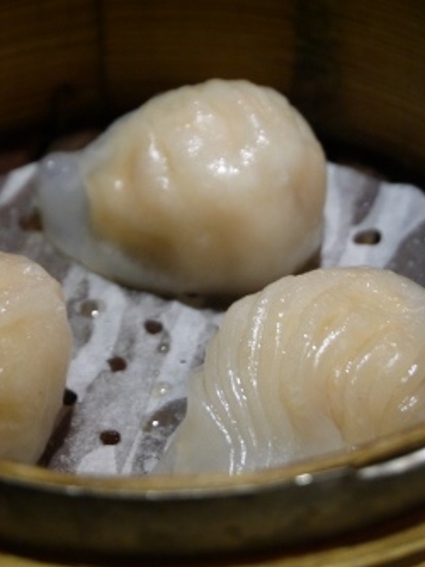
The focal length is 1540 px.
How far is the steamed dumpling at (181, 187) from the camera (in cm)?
28.8
